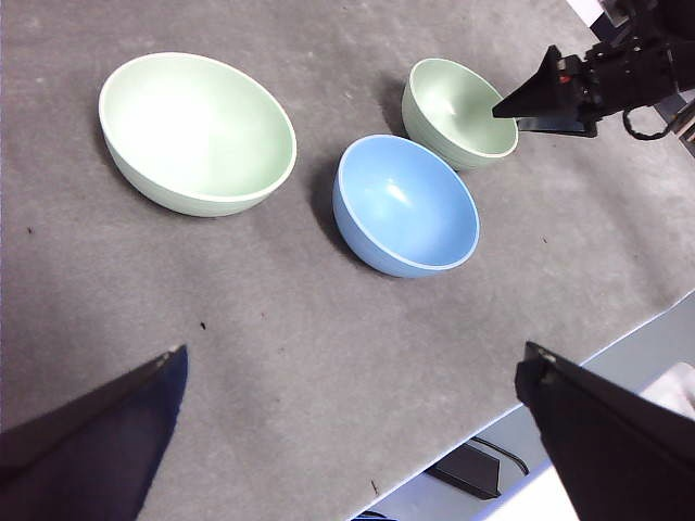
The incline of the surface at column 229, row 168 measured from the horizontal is 27°.
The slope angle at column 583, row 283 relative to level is 0°.
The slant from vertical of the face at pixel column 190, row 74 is 29°.
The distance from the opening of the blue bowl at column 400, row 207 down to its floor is 0.051m.
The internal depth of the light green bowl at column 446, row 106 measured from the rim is 0.048m.
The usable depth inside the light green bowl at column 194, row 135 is 0.053m.
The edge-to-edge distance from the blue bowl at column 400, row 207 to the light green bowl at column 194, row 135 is 0.035m.
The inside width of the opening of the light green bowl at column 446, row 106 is 0.135m.
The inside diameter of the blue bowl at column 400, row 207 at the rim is 0.135m.
